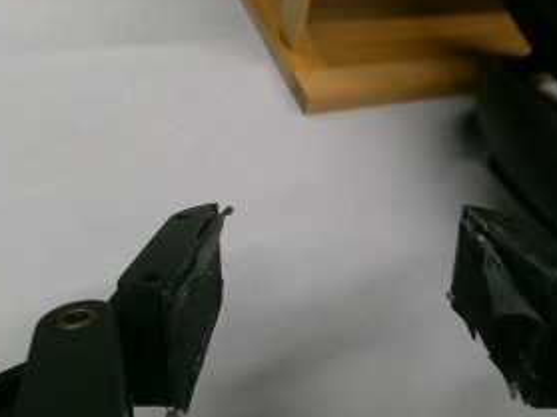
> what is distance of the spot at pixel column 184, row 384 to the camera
7.5 cm
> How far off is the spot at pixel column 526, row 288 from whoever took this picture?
7.5 cm
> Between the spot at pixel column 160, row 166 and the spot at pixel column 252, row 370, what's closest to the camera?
the spot at pixel column 252, row 370
